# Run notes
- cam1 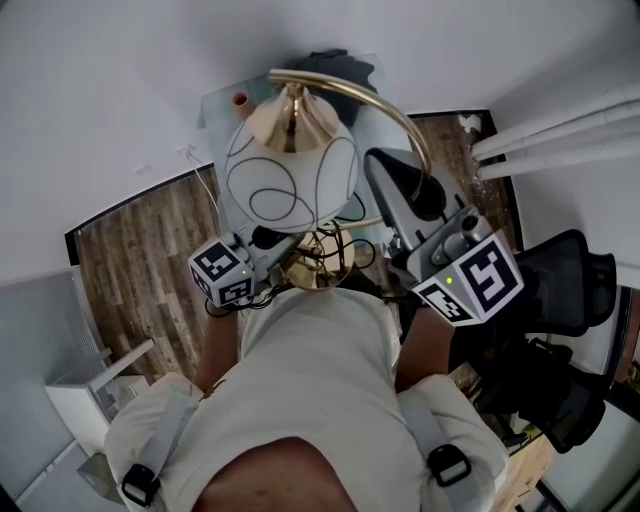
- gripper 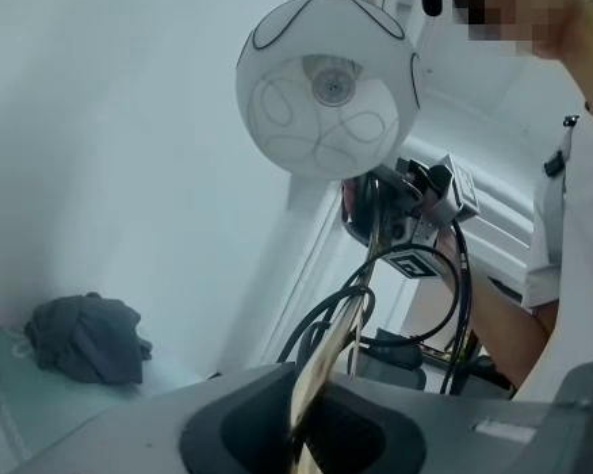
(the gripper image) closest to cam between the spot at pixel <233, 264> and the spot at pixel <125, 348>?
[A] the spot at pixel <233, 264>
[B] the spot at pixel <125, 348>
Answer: [B]
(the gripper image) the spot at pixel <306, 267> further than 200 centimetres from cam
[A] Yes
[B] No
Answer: [B]
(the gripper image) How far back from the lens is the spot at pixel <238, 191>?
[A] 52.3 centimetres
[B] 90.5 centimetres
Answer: [B]
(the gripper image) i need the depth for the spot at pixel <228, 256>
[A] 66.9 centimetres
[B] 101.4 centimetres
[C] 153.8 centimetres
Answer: [B]
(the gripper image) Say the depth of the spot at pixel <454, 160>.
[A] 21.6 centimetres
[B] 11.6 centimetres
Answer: [A]
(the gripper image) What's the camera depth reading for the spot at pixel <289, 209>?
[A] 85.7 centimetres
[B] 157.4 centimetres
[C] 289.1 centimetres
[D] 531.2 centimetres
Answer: [B]
